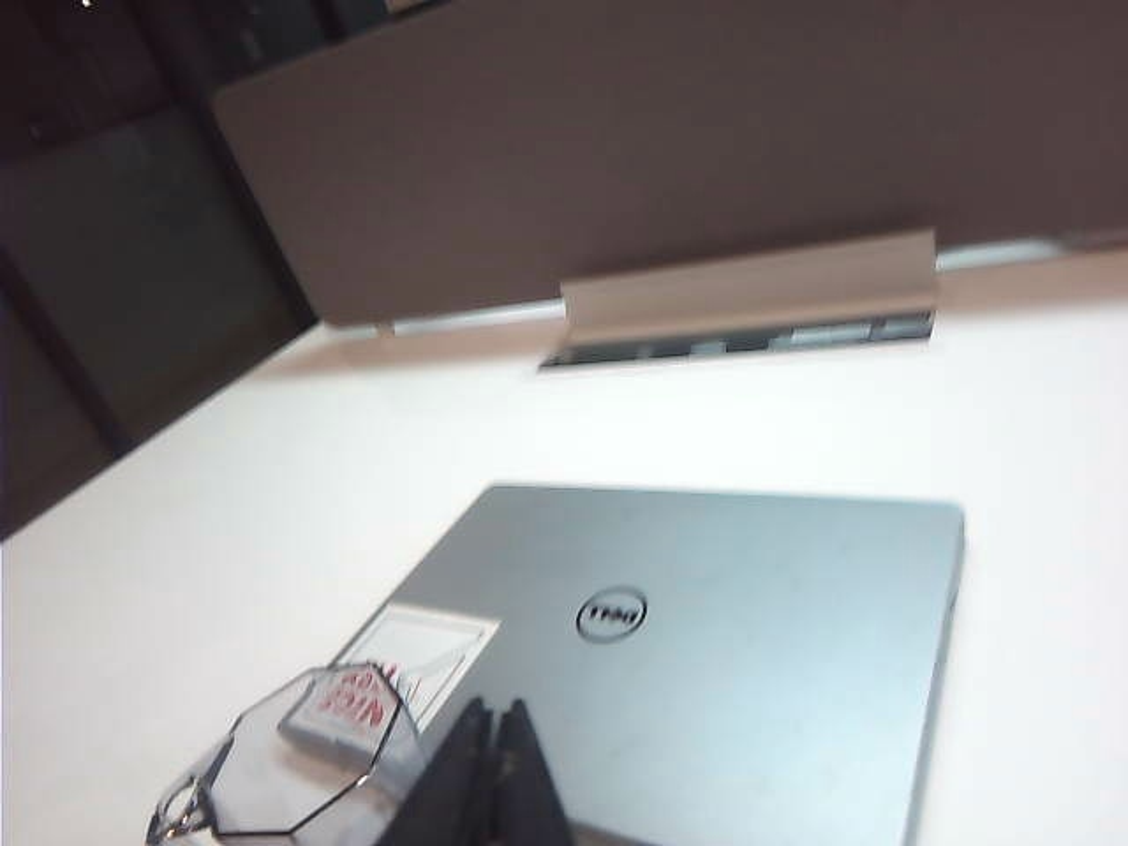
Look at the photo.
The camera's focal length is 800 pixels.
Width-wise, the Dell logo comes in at 3.8 cm.
